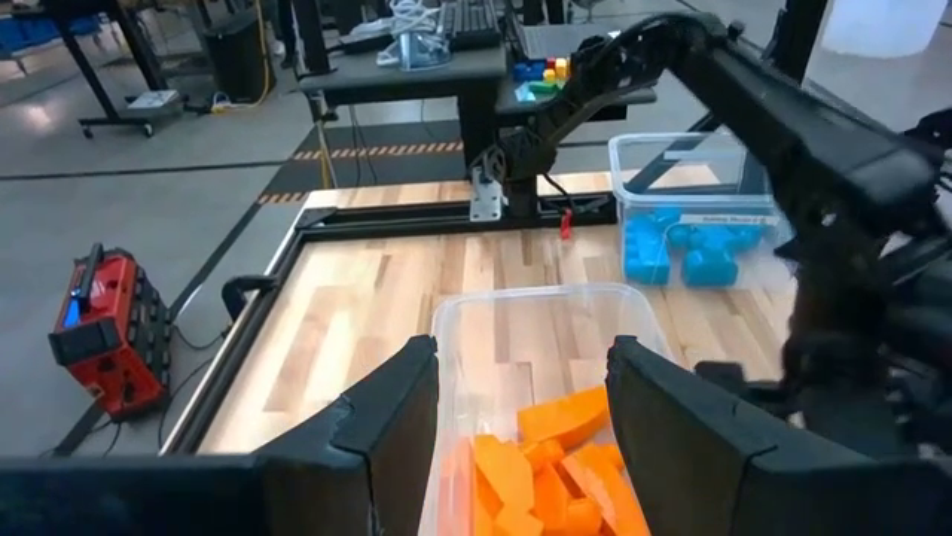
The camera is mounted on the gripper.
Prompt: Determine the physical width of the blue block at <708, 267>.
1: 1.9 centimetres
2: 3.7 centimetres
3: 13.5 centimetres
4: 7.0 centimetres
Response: 4

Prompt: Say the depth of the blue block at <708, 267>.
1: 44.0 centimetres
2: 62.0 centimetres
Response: 2

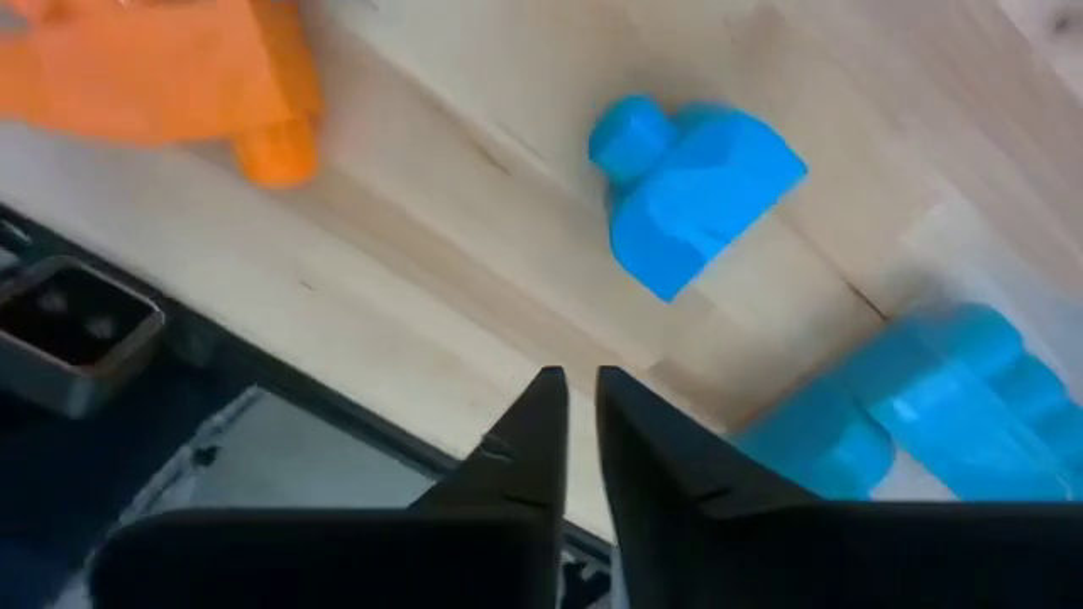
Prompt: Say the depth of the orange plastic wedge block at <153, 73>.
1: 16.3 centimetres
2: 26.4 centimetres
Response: 1

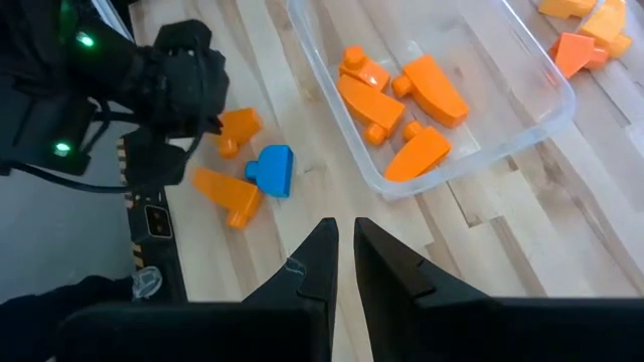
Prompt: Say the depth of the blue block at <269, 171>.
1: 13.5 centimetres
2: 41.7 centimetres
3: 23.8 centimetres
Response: 2

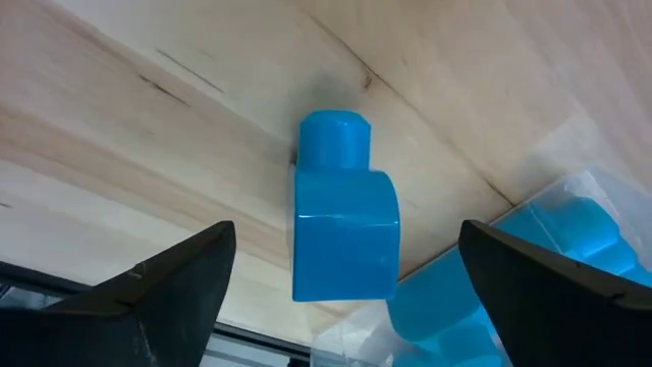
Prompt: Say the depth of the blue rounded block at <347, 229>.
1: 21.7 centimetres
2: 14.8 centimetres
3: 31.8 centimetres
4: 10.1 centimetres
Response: 4

